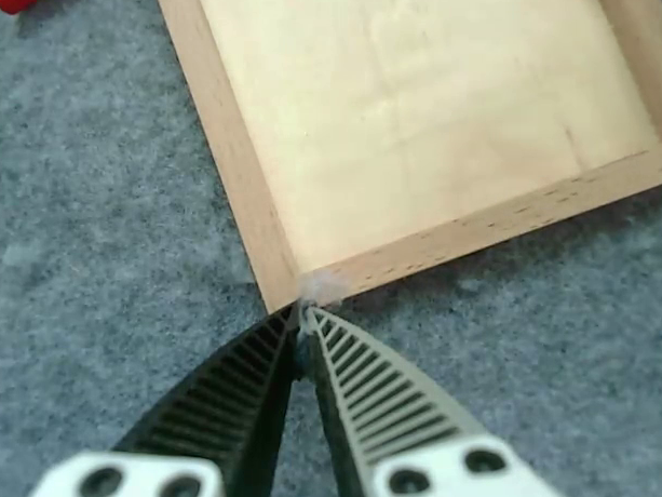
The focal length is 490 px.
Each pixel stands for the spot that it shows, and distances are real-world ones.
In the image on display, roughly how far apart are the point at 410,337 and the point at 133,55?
0.112m

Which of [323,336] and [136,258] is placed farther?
[136,258]

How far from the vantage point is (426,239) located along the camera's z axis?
12.3 centimetres

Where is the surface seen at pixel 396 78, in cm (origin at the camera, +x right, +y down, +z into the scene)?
(1.8, -4.6, 13.2)

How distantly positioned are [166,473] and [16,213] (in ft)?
0.349

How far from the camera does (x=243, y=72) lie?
0.442 feet

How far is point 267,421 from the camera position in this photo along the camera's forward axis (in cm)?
9.4

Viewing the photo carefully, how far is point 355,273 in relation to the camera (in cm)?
12.3

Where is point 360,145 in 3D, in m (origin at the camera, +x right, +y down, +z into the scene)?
(0.008, -0.028, 0.131)

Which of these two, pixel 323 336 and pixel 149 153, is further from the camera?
pixel 149 153

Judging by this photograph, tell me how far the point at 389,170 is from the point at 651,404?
0.292ft

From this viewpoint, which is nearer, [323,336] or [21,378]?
[323,336]

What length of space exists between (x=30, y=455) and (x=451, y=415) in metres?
0.121

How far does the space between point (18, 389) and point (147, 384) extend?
3.8 cm

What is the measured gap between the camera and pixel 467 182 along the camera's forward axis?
12.9cm

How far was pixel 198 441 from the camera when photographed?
81 millimetres

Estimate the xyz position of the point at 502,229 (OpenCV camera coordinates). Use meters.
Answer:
(0.042, -0.005, 0.121)

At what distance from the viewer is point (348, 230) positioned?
13.0cm

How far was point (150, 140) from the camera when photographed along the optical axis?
0.139m

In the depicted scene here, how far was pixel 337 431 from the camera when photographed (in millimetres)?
88

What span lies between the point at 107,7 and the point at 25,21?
26 millimetres
